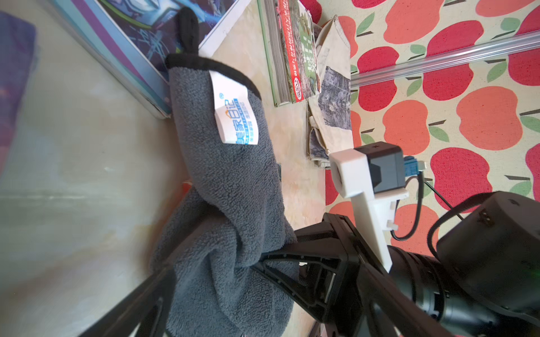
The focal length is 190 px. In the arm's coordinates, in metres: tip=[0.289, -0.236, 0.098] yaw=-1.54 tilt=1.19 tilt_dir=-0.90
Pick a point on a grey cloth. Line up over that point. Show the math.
Grey cloth: pixel (227, 223)
Going straight down, the gripper lands at: (202, 257)
Gap right in the image ≈ 0.012 m
Gap up in the image ≈ 0.018 m
Image right, in the arm's axes = (cos(yaw), sin(yaw)) = (cos(-1.54), sin(-1.54)) = (0.031, -1.000)
Image up, in the arm's axes = (-sin(yaw), cos(yaw)) = (1.000, 0.031)
Move = gap right * image right + gap up * image up = 0.012 * (0.031, -1.000) + 0.018 * (1.000, 0.031) = (0.018, -0.011) m
Goal = tip + move = (0.289, -0.236) + (0.018, -0.011) = (0.307, -0.247) m
Distance to move = sqrt(0.018^2 + (-0.011)^2) = 0.021 m
Lined up before moving (within 0.02 m)? 0.021 >= 0.02, so no
